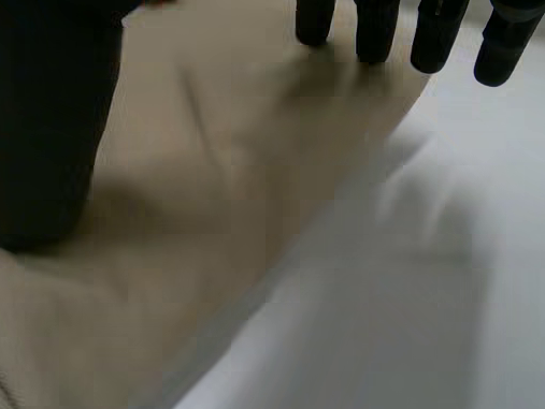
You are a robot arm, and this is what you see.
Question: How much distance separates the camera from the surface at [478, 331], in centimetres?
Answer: 14.7 centimetres.

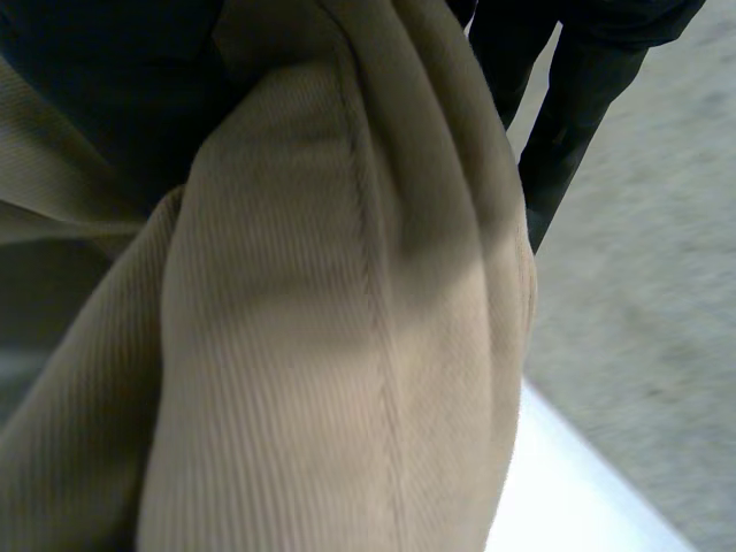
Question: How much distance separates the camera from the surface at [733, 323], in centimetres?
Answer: 53.3 centimetres.

